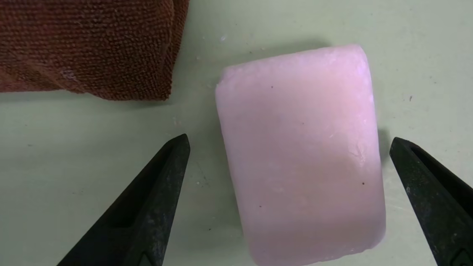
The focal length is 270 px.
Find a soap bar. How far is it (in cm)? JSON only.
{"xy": [300, 156], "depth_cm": 10.3}
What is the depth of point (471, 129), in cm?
13.3
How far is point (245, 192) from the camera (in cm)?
10.5
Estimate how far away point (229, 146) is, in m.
0.103
